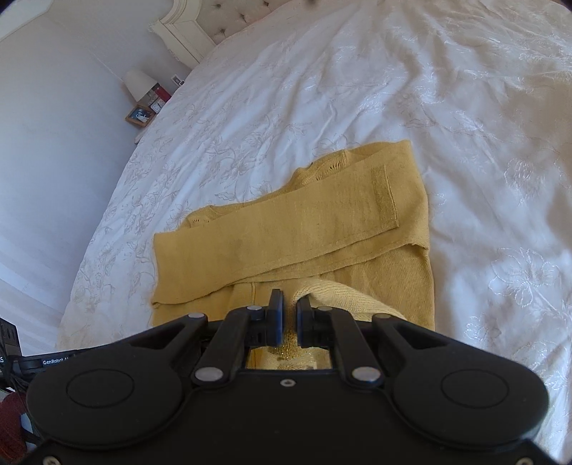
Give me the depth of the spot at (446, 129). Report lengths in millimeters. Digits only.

272

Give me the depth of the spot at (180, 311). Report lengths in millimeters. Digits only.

371

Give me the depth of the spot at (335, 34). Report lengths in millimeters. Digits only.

596

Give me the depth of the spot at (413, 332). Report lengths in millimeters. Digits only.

76

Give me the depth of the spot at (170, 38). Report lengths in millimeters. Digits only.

1263

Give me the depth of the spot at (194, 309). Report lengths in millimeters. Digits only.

359

